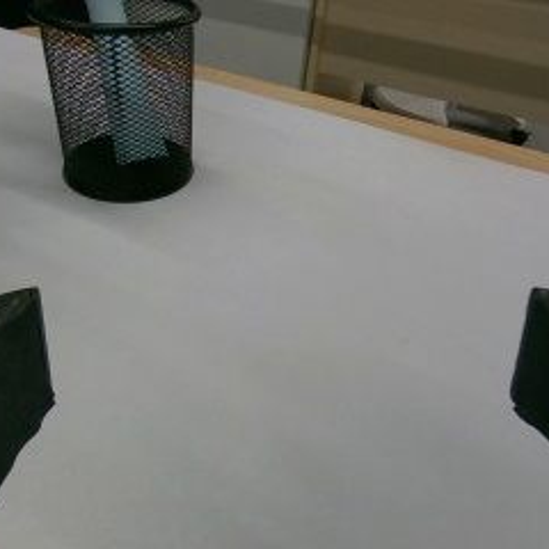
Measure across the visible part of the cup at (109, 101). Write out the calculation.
Real size ≈ 7.5 cm
Edges: (53, 101), (191, 101)
Size in the image = 191 - 53 = 138 px
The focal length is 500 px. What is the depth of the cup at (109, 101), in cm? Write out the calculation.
Distance = focal length · real size / size in the image = 500 · 7.5 / 138 = 27.2 cm
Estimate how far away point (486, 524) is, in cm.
15.9
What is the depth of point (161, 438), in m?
0.177
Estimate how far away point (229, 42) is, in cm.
152.0
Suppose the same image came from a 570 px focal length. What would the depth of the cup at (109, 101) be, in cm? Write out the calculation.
Distance = focal length · real size / size in the image = 570 · 7.5 / 138 = 31.0 cm
